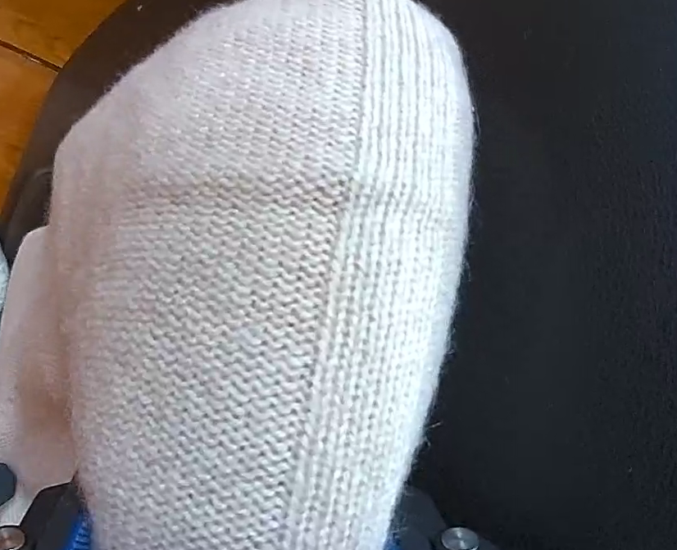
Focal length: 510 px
| sensor-to-spot at pixel x=588, y=428 distance | 11 cm. |
| camera range to the spot at pixel x=476, y=12 | 17 cm. |
| range to the spot at pixel x=341, y=124 | 10 cm. |
